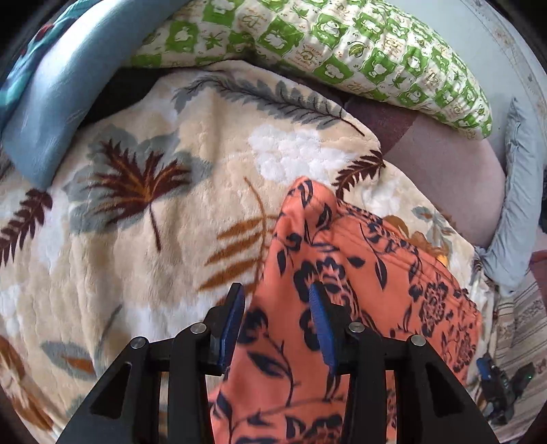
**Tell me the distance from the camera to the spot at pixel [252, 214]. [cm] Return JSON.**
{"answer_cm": 20.6}

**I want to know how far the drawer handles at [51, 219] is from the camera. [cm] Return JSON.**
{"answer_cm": null}

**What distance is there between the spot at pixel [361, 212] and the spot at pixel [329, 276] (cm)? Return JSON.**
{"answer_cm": 9.6}

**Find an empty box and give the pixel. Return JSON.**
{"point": null}

